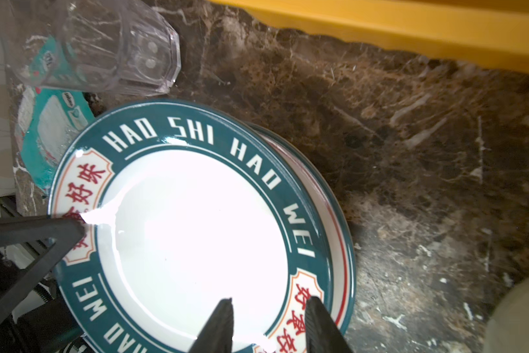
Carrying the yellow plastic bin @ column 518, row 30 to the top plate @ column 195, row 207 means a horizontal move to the left in the frame.
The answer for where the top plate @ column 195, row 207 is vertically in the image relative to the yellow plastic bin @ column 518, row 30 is down.
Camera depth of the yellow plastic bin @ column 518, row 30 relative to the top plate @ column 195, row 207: closer.
